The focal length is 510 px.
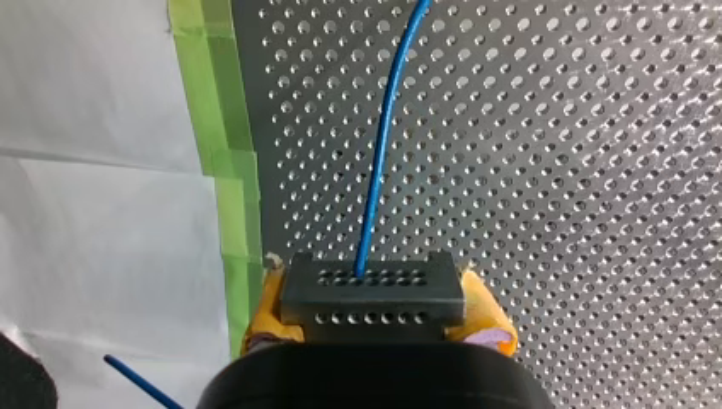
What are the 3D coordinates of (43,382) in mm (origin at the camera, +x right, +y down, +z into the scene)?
(-403, 206, 647)

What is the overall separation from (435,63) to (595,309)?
0.266m

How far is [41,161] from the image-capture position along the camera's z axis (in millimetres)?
477

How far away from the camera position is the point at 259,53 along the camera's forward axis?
39.8 cm

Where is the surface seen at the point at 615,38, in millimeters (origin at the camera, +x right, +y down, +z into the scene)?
(177, -126, 360)

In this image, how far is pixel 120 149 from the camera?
45.7 cm

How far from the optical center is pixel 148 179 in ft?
1.534

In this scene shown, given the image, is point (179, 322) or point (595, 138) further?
point (179, 322)

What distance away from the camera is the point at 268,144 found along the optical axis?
1.423 feet

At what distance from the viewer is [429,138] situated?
413 millimetres

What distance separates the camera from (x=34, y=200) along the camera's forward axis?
0.502 metres

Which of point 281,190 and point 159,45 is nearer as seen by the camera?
point 159,45

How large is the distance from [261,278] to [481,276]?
210 mm

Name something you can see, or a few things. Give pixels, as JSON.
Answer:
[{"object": "blue cable", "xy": [383, 145]}, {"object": "black connector block", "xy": [372, 293]}]

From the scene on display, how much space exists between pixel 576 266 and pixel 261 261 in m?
0.287

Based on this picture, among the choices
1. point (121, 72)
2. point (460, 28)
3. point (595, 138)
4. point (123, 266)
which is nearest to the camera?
point (460, 28)

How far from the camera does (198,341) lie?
56.0cm

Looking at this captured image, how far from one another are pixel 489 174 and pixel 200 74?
0.248 meters
